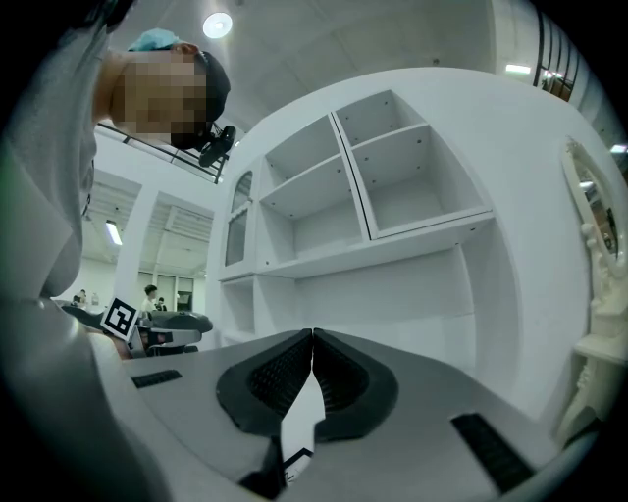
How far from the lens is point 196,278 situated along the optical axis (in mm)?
5164

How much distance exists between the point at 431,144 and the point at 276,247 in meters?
0.692

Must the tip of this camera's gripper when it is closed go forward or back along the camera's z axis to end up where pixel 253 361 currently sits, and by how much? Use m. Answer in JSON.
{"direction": "back", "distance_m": 0.046}

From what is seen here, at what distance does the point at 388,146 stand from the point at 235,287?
0.868m

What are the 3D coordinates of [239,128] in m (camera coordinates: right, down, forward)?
(-1.783, -2.977, 2.663)

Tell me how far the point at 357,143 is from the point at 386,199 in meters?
0.361

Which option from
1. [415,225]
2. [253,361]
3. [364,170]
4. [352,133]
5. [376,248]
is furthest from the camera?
[352,133]

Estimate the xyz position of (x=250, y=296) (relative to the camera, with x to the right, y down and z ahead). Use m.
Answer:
(-0.352, 0.228, 0.757)

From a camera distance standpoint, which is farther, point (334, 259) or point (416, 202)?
point (416, 202)

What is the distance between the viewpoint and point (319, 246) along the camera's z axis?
2.235 feet

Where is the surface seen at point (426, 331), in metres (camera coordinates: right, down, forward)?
(0.380, 0.265, 0.407)

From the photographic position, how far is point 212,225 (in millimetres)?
1643

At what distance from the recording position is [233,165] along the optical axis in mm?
1767

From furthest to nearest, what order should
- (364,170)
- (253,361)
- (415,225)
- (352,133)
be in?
(352,133), (364,170), (415,225), (253,361)

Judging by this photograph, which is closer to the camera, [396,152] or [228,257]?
[396,152]

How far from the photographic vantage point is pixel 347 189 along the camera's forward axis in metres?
0.585

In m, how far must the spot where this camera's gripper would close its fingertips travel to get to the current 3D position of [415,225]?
0.302

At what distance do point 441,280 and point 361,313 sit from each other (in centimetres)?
31.4

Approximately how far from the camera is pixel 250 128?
9.029 ft

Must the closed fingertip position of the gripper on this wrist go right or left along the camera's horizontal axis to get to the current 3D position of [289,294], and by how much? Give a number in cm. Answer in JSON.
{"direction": "left", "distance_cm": 10.7}

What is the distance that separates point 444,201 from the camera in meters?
0.404

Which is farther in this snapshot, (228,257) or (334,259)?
(228,257)

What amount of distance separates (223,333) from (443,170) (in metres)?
1.050

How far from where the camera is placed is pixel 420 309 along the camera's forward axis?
1.439ft

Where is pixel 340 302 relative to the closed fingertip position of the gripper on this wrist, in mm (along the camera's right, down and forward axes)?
(113, 146, 494)

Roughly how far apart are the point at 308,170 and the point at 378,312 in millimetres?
578

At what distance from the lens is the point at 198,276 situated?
4.913 metres
